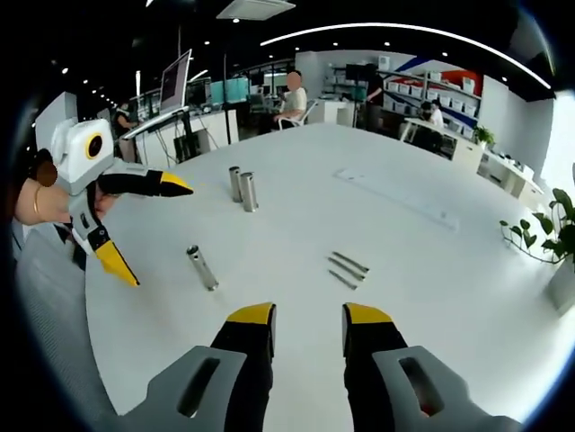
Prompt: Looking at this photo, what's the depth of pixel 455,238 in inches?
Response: 10.3

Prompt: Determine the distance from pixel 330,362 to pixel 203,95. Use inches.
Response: 202.3

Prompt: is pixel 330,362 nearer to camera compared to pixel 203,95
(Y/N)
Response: Y.

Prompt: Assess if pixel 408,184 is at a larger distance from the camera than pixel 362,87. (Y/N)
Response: N.

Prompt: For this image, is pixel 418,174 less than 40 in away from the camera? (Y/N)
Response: Y.

